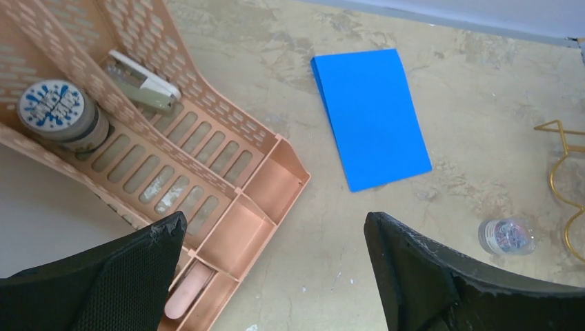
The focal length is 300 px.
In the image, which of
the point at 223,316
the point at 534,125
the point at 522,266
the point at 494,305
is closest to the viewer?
the point at 494,305

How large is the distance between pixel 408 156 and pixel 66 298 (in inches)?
19.32

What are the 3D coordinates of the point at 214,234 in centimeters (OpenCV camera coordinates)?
(-10.2, 8.3, 36.9)

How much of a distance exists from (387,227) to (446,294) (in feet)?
0.164

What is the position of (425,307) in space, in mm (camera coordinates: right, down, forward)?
(40, 43, 91)

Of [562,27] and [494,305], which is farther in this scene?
[562,27]

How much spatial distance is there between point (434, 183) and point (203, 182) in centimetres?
37.2

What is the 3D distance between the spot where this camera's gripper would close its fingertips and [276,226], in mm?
232

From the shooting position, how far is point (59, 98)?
1.026ft

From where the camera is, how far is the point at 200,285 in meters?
0.331

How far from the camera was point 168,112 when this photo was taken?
0.398 metres

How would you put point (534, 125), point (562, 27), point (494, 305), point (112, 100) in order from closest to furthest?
point (494, 305) < point (112, 100) < point (534, 125) < point (562, 27)

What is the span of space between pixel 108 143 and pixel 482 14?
0.720 m

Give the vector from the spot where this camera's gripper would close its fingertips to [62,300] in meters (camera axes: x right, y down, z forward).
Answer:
(-0.047, 0.006, -0.080)

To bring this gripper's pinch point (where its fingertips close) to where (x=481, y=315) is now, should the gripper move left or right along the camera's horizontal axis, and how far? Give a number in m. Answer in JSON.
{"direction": "right", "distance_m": 0.048}

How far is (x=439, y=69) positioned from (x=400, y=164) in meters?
0.221

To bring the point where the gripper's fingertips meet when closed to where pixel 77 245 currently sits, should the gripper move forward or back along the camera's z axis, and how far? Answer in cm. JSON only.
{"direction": "forward", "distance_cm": 11.9}

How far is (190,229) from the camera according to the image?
38.3 cm

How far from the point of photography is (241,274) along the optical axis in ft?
1.154

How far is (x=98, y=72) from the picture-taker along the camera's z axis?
0.249 meters

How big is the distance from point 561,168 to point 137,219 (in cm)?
75.7

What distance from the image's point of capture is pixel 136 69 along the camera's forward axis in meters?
0.380

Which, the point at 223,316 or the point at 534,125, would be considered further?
the point at 534,125

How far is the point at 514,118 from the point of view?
22.92 inches

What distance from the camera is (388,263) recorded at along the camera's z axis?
123mm

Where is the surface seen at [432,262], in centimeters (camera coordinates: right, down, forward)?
(4.0, 2.8, 8.7)

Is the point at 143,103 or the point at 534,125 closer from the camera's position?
the point at 143,103
